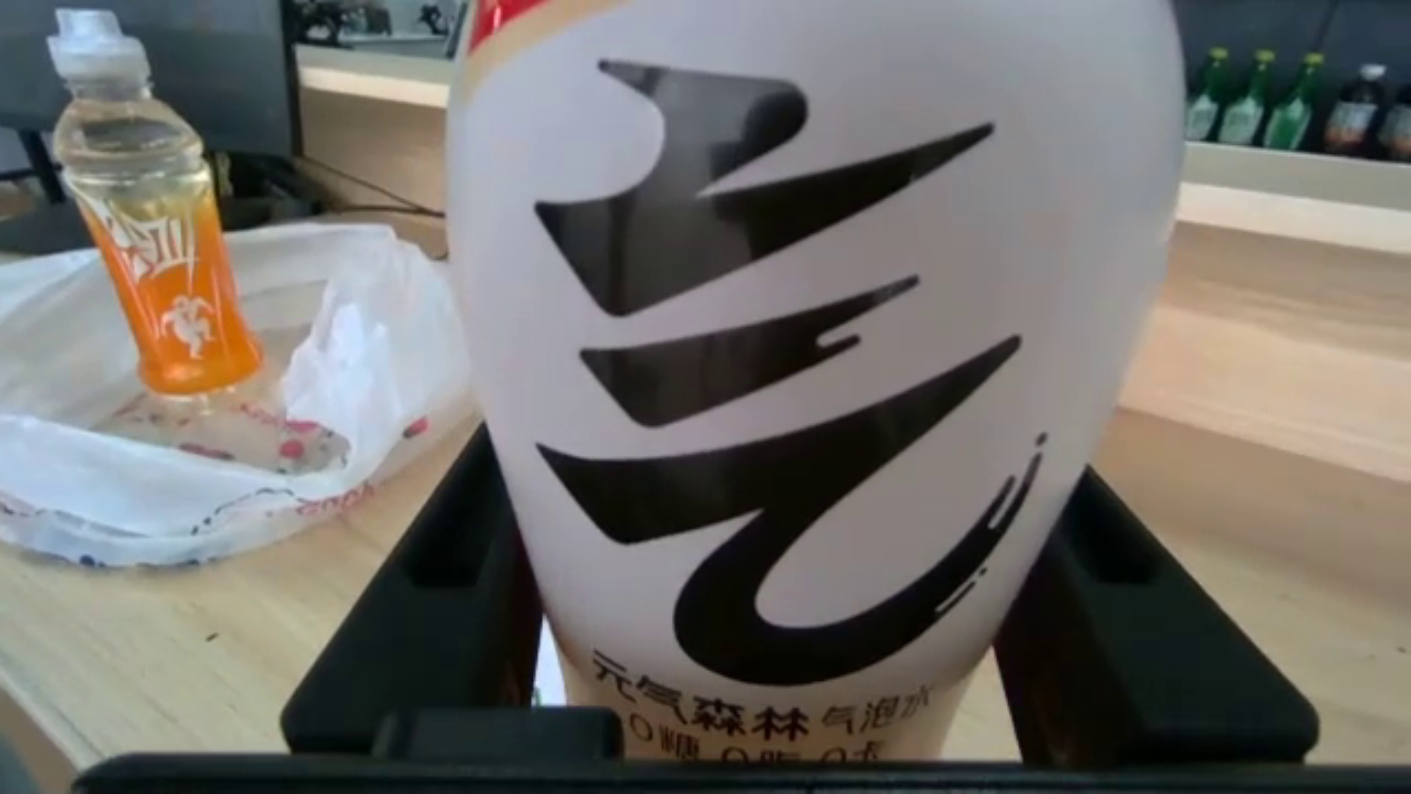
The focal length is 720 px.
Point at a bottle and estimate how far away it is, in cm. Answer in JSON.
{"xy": [816, 378], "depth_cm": 5.9}
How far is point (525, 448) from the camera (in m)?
0.07
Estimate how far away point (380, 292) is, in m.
0.44
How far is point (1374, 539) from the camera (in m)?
0.37
